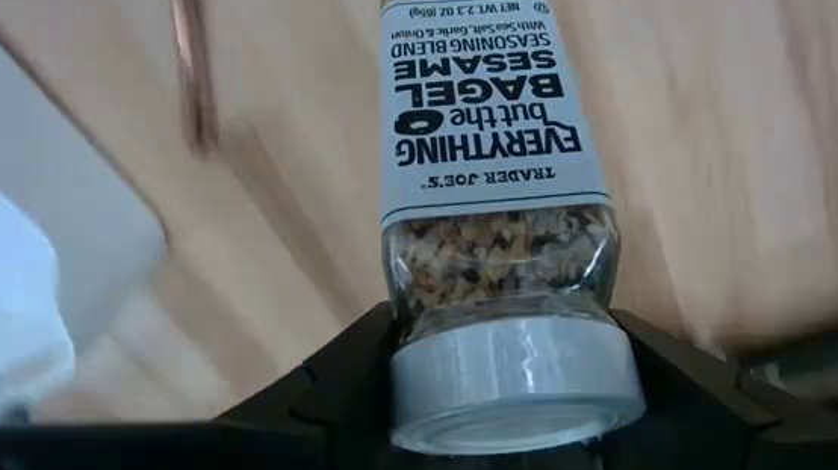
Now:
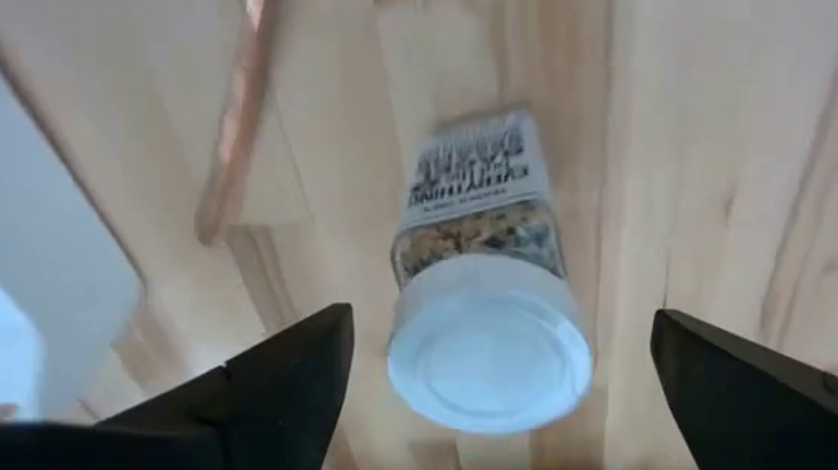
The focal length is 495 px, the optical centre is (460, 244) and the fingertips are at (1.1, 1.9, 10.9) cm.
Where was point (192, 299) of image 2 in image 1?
[211, 235]
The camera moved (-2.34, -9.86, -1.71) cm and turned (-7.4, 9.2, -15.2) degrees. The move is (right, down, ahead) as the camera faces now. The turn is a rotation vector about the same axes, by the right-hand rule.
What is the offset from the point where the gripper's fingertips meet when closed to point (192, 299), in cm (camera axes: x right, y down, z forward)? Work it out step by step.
Same point in image 1: (211, 235)
Lens distortion: small
Corrected for the turn = (211, 235) rotated by (7.4, -9.2, 15.2) degrees = (118, 82)
Shift in y = 82 - 299 = -217 px
Pixels from centre = 82 - 244 = -162 px
Depth = (focal length × move down - pixels from centre × move ahead) / shift = (495 × (-9.86) - (-162) × (-1.71)) / (-217) = (-4880.7 - 277.02) / (-217) = -5157.72 / (-217) = 23.8 cm
Right of the camera = (x - centre x) × depth / focal length = (192 - 460) × 23.8 / 495 = -12.9 cm
Down from the camera = (y - centre y) × depth / focal length = (299 - 244) × 23.8 / 495 = 2.6 cm
Offset = (right, down, depth) - fingertips = (-12.9, 2.6, 23.8) - (1.1, 1.9, 10.9) = (-14.0, 0.7, 12.9) cm
Between the fingers? no
